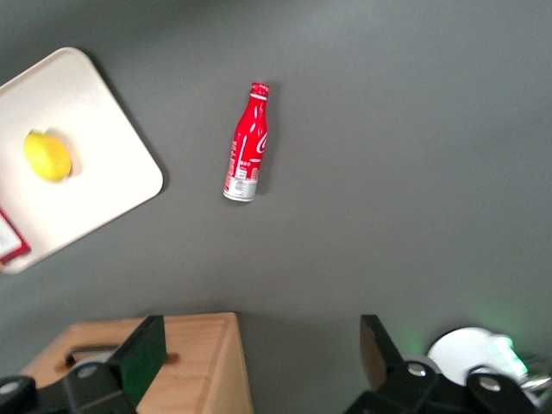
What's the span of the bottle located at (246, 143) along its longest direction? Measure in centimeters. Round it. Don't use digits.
eighteen centimetres
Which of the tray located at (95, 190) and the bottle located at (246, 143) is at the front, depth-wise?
the bottle
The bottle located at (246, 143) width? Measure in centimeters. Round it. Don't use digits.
five centimetres
